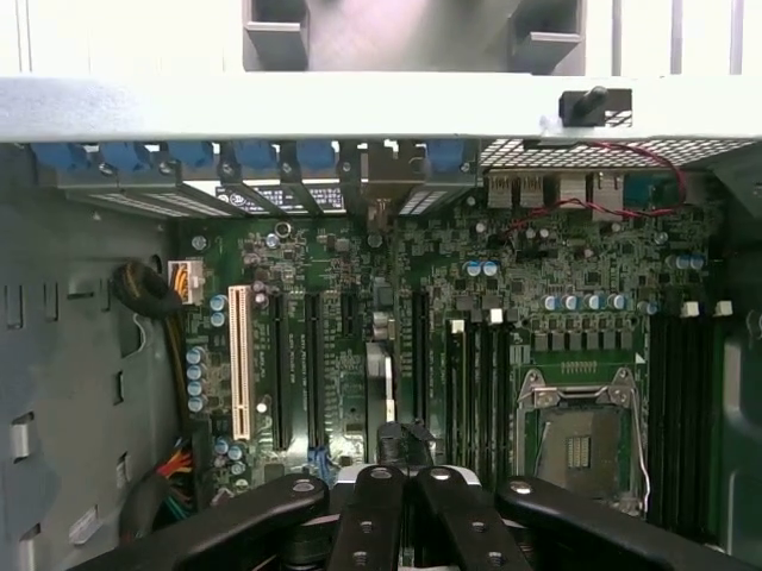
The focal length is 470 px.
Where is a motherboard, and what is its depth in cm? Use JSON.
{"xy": [488, 324], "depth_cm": 26.9}
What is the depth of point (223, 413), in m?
0.269
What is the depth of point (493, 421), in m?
0.278
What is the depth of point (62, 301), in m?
0.172
